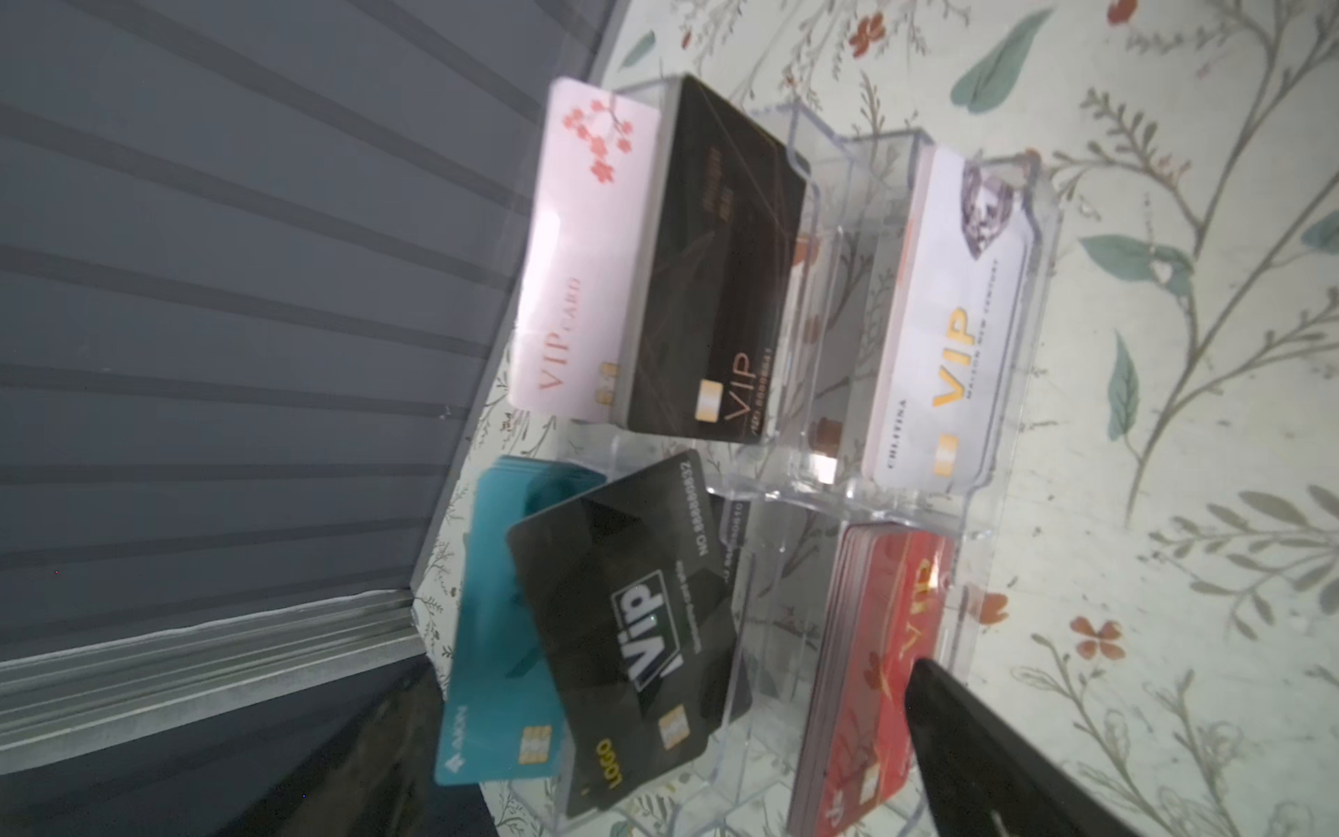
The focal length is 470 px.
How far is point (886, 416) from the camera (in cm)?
12.6
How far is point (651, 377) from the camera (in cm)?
12.5
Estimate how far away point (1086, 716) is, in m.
0.135
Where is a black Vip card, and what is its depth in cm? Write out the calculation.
Location: (621, 565)
Edge pixels: (601, 487), (666, 771)
Size in the image = sqrt((666 - 601)^2 + (771 - 487)^2) = 291 px
Actual size ≈ 8.4 cm
Distance = focal length * actual size / size in the image = 470 * 8.4 / 291 = 13.6 cm
